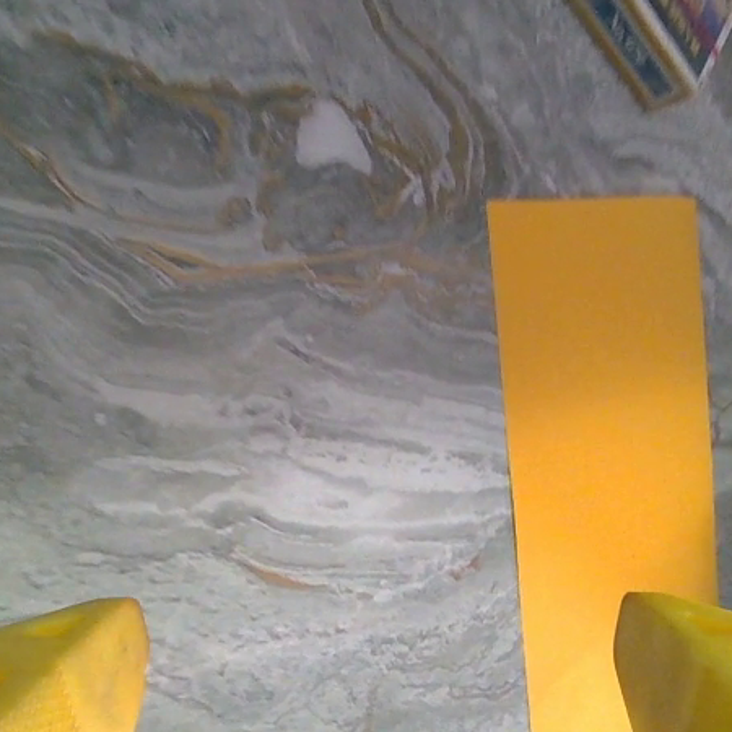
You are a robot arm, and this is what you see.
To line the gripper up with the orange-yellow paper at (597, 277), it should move 3 inches right and 1 inch up.
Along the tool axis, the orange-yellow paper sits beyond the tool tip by 6 inches.
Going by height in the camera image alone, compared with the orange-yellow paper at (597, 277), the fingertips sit lower.
